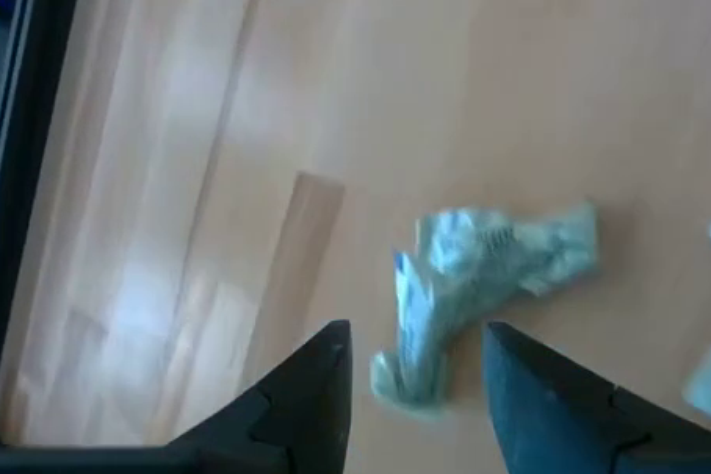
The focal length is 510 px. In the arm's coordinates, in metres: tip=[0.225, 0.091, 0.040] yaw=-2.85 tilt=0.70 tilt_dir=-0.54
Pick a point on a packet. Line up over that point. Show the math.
Packet: at (486, 276)
Going straight down, the gripper lands at: (483, 339)
Gap right in the picture ≈ 0.004 m
Gap up in the picture ≈ 0.018 m
Picture right, in the arm's axes = (cos(yaw), sin(yaw)) = (cos(-2.85), sin(-2.85)) = (-0.958, -0.287)
Picture up, in the arm's axes = (-sin(yaw), cos(yaw)) = (0.287, -0.958)
Move = gap right * picture right + gap up * picture up = 0.004 * (-0.958, -0.287) + 0.018 * (0.287, -0.958) = (0.001, -0.018) m
Target = tip + move = (0.225, 0.091) + (0.001, -0.018) = (0.226, 0.073) m
Length of the move = sqrt(0.001^2 + (-0.018)^2) = 0.018 m
Lined up already (within 0.02 m)? 0.018 < 0.02, so yes
